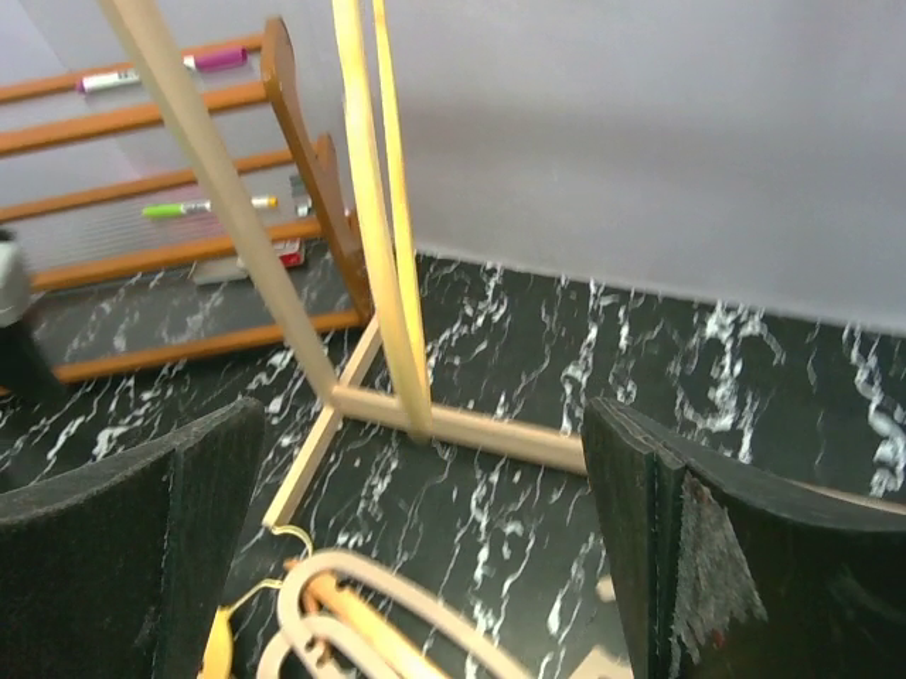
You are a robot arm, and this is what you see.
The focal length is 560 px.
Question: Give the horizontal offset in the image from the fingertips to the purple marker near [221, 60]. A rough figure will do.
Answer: For the purple marker near [221, 60]: 17cm left.

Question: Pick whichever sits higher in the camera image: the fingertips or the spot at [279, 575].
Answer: The fingertips are higher in the camera image.

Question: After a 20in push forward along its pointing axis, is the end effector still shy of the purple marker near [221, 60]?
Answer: no

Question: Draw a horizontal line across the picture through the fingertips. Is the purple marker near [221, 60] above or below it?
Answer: The purple marker near [221, 60] appears above the fingertips in the picture.

